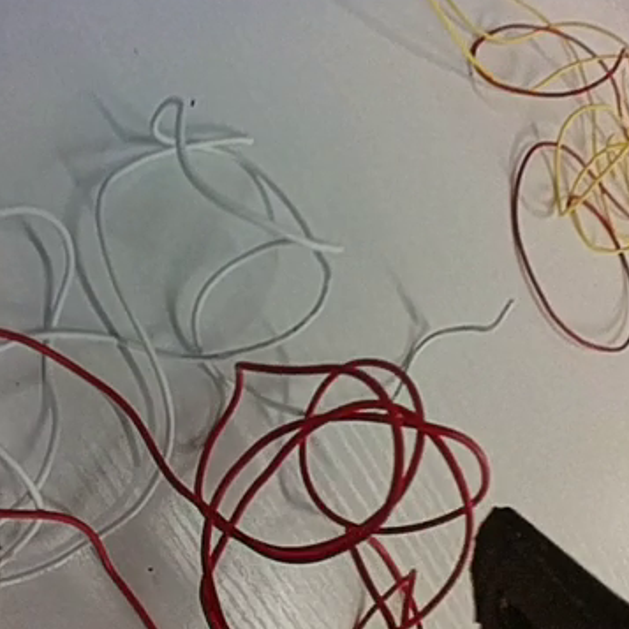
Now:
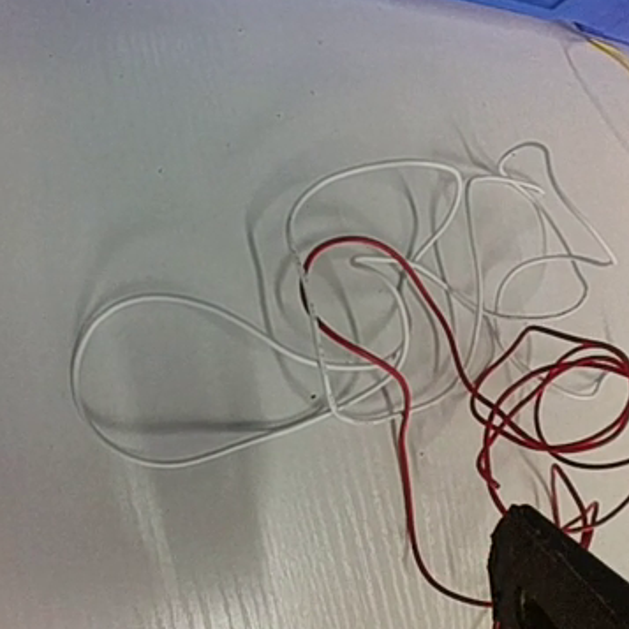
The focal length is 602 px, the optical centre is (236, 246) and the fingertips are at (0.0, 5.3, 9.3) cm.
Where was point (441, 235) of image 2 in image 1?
[92, 268]
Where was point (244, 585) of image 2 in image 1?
out of view
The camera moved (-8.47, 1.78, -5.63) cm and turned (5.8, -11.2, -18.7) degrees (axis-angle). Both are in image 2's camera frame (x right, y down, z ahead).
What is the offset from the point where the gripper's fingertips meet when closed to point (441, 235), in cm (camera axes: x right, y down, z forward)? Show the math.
Match in image 1: (92, 268)
Lens distortion: small
With the camera's turn undone = (92, 268) rotated by (-5.8, 11.2, 18.7) degrees = (201, 299)
Parallax in x = 201 - 441 = -240 px
Pixels from centre = 201 - 236 = -35 px
Depth = (focal length × move right - pixels from centre × move ahead) / parallax = (602 × (-8.47) - (-35) × (-5.63)) / (-240) = (-5098.94 - 197.05) / (-240) = -5295.99 / (-240) = 22.1 cm
Right of the camera ≈ 7.8 cm
Down from the camera ≈ -0.4 cm
Offset = (right, down, depth) - fingertips = (7.8, -0.4, 22.1) - (0.0, 5.3, 9.3) = (7.8, -5.7, 12.8) cm
Is that point where the fingertips would close? no
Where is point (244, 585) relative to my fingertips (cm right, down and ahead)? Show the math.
Match in image 1: out of view, so can't triangulate
Depth by eye ≈ 15.9 cm
Right of the camera ≈ 0.2 cm
Down from the camera ≈ 10.1 cm
Offset = (right, down, depth) - fingertips = (0.2, 10.1, 15.9) - (0.0, 5.3, 9.3) = (0.2, 4.8, 6.6) cm
Is that point where the fingertips would close? no
